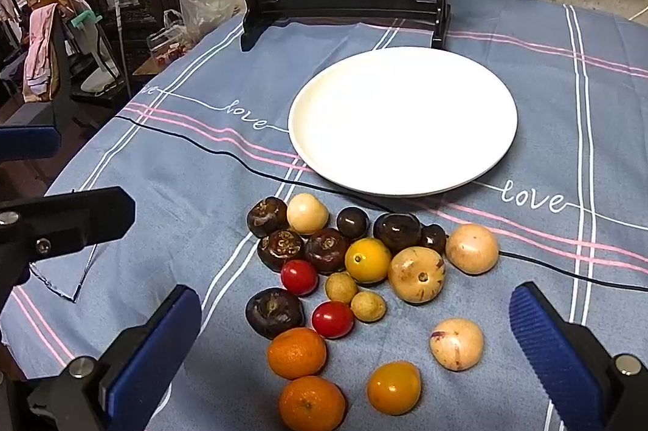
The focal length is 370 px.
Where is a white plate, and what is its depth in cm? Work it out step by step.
Position in the image: (399, 122)
Opposite edges: (288, 121), (517, 121)
Apparent size = 517 - 288 = 229 px
Physical size ≈ 25.5 cm
Distance from the camera = focal length × physical size / apparent size = 370 × 25.5 / 229 = 41.2 cm
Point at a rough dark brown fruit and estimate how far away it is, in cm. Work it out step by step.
Position in the image: (281, 245)
Opposite edges: (261, 261), (299, 236)
Apparent size = √((299 - 261)² + (261 - 236)²) = 45 px
Physical size ≈ 4.2 cm
Distance from the camera = focal length × physical size / apparent size = 370 × 4.2 / 45 = 34.5 cm
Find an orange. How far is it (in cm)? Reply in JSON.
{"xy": [312, 404], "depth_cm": 21.9}
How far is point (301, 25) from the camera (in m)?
0.65
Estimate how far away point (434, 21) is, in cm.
56.0
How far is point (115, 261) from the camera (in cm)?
35.3
